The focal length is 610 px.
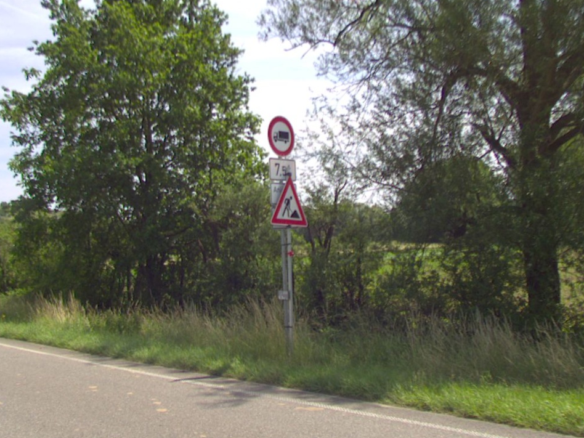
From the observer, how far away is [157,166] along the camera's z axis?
19.8 meters

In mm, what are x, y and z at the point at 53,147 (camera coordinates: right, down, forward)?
(-8924, -2601, 22454)

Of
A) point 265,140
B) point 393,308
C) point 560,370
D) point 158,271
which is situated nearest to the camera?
point 560,370

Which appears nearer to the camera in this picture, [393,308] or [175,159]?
[393,308]

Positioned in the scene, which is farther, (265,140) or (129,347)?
(129,347)

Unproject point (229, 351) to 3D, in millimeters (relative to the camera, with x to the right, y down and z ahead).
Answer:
(-1125, 2312, 10884)

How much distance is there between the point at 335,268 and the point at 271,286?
81.9 inches

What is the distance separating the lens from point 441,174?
48.2ft

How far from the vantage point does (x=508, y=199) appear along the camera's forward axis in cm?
1308

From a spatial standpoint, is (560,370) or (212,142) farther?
(212,142)

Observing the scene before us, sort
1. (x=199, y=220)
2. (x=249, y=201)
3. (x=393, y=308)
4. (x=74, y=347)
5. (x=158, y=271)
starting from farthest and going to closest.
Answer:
1. (x=158, y=271)
2. (x=199, y=220)
3. (x=249, y=201)
4. (x=393, y=308)
5. (x=74, y=347)

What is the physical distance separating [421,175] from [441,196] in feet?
7.44

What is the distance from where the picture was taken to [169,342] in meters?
12.0

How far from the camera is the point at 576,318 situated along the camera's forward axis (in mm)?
13869

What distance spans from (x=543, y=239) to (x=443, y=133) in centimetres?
307

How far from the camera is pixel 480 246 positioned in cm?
1443

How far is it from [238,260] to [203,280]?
246cm

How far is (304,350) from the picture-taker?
29.4ft

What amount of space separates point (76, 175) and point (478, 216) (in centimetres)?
1218

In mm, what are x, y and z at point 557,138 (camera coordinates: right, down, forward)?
(6179, -1800, 15243)

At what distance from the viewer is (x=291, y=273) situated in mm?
17690

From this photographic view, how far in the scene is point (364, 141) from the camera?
14833 millimetres

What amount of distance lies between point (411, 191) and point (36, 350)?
29.2 feet
